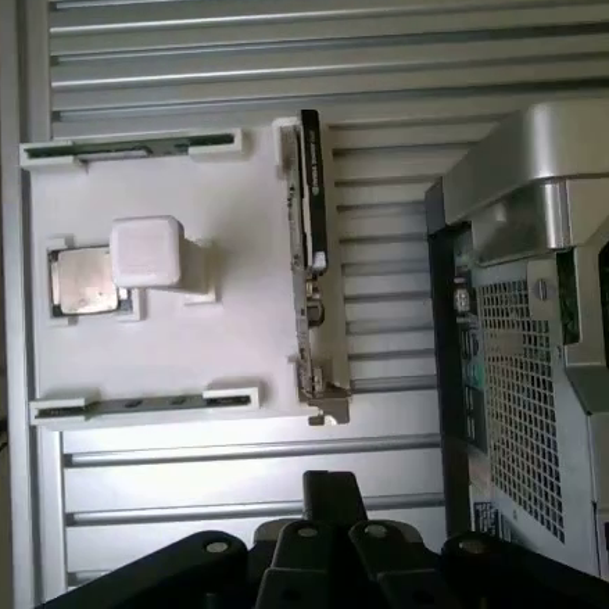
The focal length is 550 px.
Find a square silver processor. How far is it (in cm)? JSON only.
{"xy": [82, 282], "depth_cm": 35.2}
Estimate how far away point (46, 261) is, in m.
0.36
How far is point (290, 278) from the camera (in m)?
0.36
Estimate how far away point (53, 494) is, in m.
0.36
